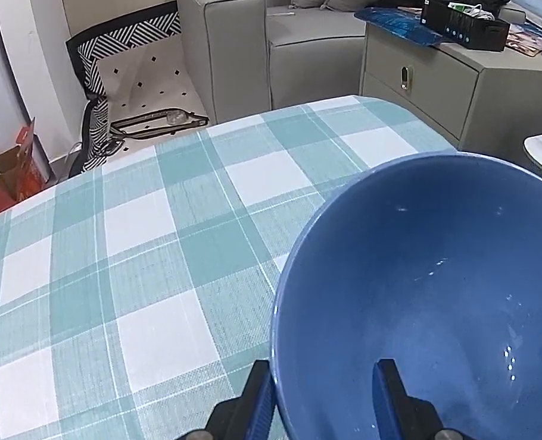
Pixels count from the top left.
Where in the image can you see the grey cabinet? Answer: [472, 83]
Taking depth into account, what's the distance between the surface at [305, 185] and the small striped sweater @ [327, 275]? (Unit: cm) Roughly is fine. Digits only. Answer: Not in view.
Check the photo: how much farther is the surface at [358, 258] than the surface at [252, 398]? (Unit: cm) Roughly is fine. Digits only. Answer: 7
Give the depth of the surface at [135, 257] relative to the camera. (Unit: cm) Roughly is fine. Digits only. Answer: 34
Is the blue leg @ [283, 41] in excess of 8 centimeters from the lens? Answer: No blue leg in this image.
